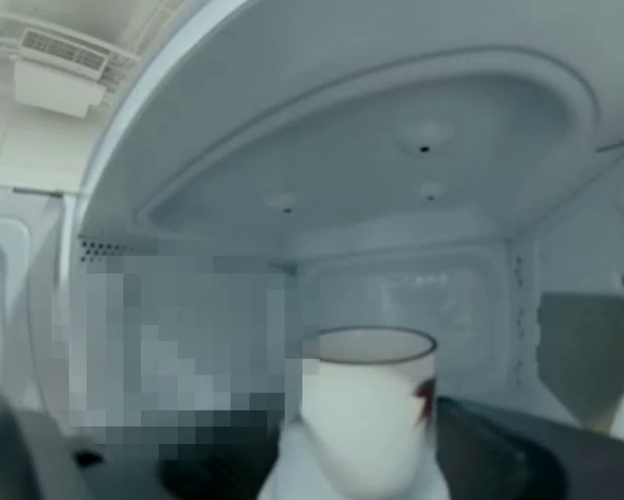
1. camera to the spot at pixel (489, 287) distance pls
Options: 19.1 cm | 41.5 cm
19.1 cm
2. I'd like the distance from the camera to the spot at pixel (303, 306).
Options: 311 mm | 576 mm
311 mm
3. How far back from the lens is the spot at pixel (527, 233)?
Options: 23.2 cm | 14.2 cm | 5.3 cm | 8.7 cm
14.2 cm
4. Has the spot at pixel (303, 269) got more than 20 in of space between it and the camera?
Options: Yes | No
No
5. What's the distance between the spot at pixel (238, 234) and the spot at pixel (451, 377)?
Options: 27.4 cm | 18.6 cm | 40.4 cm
27.4 cm
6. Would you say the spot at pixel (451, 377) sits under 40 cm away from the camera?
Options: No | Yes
Yes
